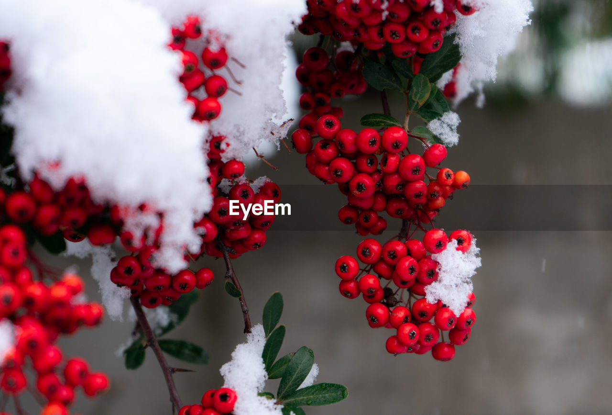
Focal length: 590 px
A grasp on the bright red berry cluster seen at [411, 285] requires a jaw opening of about 3.9 centimetres.
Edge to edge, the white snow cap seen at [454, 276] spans 1.4 centimetres.
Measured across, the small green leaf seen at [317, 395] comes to 0.6 centimetres.
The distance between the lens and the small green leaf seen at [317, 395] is 16.7 centimetres.
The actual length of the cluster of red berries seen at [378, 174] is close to 4.8 centimetres.
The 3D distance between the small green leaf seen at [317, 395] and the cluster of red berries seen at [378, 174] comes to 6.5 centimetres.
